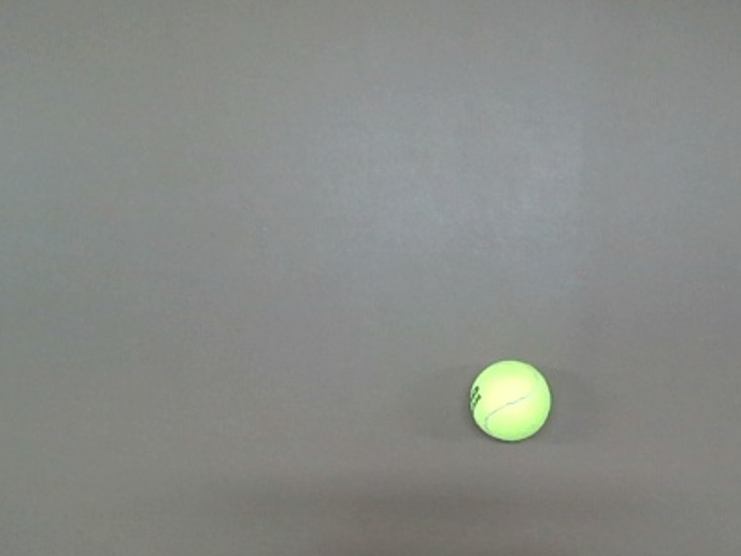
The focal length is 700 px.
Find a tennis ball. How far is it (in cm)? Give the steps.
Pixel: (509, 392)
Opposite edges: (511, 361), (511, 441)
Size in pixels = 441 − 361 = 80 px
True size ≈ 6.6 cm
Depth = focal length × true size / size in pixels = 700 × 6.6 / 80 = 57.8 cm
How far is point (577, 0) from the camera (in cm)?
57.4
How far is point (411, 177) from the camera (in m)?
0.592
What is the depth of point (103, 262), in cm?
60.4
